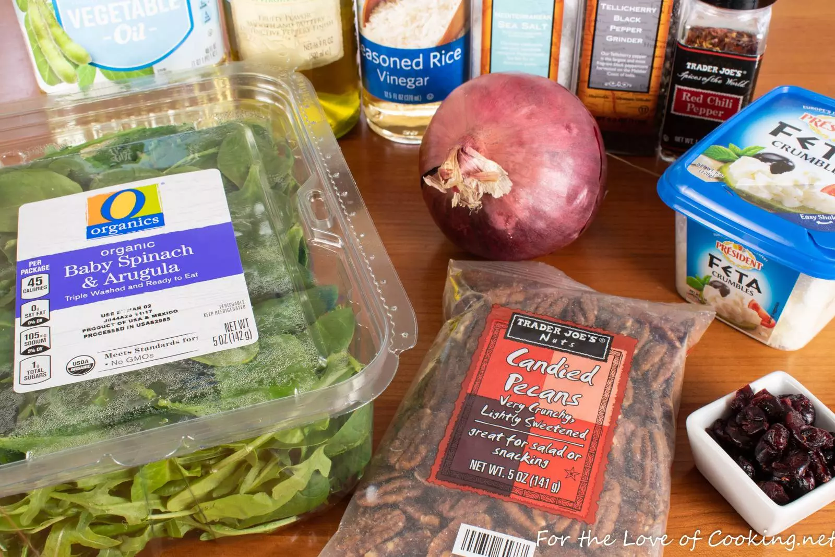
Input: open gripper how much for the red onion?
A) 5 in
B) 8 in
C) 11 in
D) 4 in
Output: D
